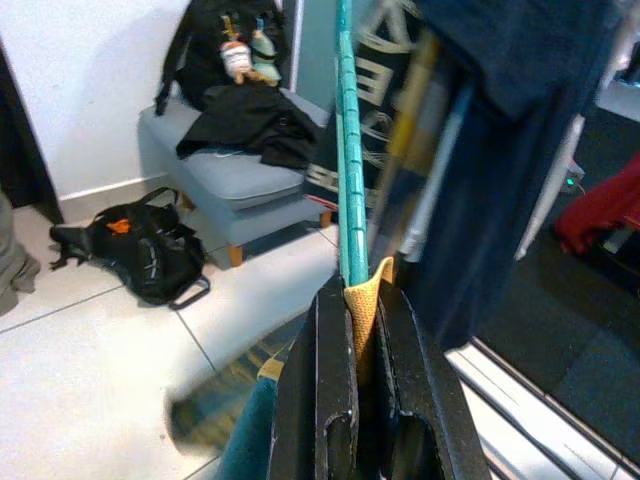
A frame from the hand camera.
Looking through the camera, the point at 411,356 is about 7 centimeters away.
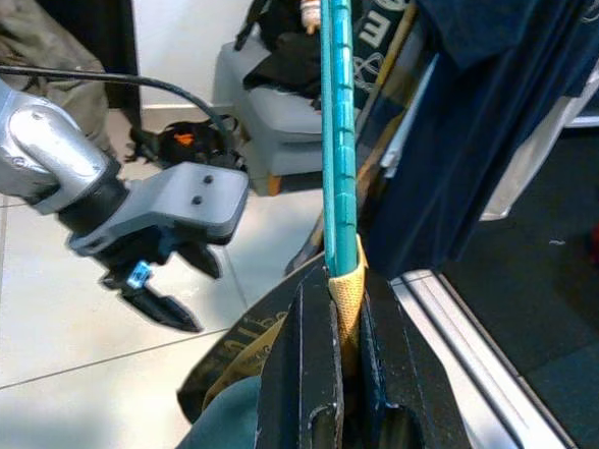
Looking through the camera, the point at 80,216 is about 27 centimeters away.
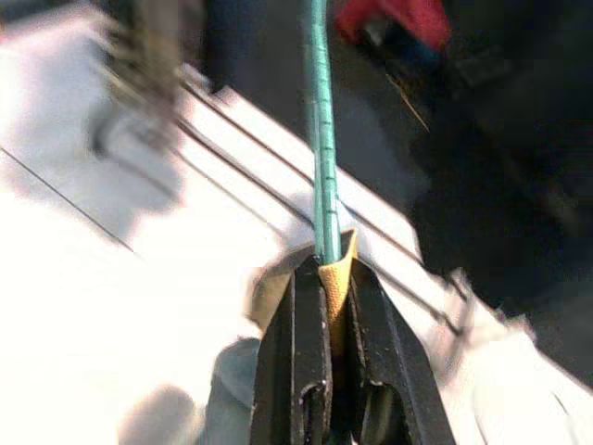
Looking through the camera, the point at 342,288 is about 8 centimeters away.
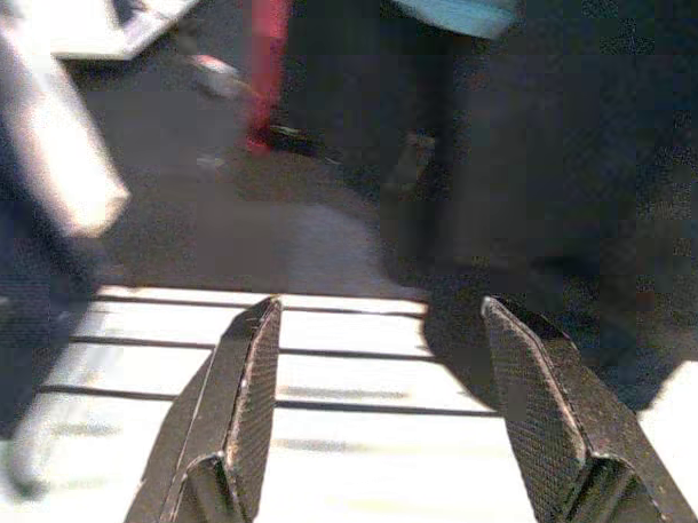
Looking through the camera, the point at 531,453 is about 9 centimeters away.
